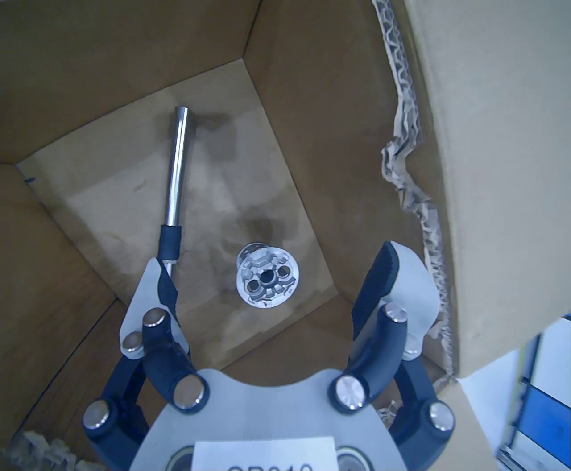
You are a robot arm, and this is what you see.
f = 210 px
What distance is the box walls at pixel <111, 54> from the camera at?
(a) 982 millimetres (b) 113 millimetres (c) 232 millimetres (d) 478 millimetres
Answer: (b)
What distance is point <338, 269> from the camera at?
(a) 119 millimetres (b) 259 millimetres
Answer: (b)
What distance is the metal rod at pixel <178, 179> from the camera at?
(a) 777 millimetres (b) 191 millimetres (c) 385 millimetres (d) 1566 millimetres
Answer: (b)
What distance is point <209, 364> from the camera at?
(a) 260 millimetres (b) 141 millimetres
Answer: (a)
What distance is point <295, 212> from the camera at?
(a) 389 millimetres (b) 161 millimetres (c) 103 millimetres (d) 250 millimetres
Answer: (d)
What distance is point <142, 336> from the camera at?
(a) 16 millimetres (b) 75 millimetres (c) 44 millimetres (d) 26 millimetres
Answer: (b)
